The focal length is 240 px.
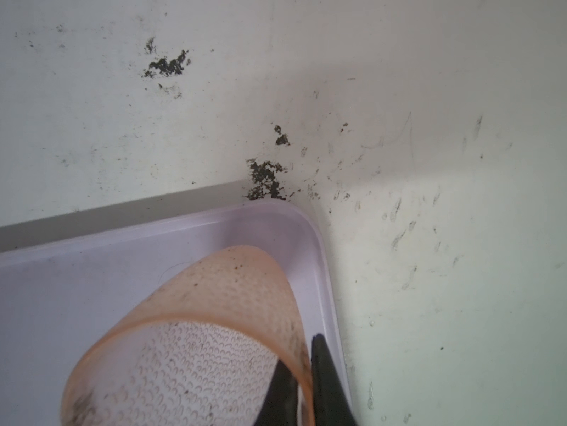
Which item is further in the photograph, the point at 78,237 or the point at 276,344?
the point at 78,237

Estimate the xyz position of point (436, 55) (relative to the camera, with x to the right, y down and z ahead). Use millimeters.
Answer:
(97, -93, 141)

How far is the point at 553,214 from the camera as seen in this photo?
14.8 centimetres

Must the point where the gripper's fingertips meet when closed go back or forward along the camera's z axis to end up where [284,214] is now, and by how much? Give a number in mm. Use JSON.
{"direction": "forward", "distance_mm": 55}

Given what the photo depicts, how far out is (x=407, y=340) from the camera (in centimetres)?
16.5

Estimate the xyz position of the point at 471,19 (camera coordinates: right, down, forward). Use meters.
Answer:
(0.118, -0.113, 0.137)

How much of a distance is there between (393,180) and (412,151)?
0.022m

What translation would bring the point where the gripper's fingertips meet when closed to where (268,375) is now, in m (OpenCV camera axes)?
(-0.014, 0.022, 0.019)

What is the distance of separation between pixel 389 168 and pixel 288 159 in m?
0.066

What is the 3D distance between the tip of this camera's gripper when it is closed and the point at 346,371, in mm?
96

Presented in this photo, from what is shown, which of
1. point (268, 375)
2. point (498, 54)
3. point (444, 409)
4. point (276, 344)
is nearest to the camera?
point (276, 344)

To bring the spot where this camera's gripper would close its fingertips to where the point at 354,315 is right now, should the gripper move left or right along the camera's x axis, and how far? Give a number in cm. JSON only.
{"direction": "right", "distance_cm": 4.2}

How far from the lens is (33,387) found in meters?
0.177

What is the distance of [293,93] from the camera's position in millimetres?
149

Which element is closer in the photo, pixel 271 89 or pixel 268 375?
pixel 268 375

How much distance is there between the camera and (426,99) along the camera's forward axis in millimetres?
145

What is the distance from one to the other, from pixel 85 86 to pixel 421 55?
0.207 m

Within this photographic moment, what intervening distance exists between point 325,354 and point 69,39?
0.210 meters

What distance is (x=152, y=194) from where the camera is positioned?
0.160 m

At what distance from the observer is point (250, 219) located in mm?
152

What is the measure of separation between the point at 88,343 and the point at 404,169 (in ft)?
0.770

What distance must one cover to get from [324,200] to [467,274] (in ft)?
0.369

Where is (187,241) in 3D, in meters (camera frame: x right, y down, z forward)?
(-0.060, 0.017, 0.159)

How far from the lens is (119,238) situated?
160mm

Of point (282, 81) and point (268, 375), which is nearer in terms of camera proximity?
point (268, 375)

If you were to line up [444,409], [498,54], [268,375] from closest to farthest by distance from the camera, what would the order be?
1. [268,375]
2. [498,54]
3. [444,409]

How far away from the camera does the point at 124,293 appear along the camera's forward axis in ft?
0.542
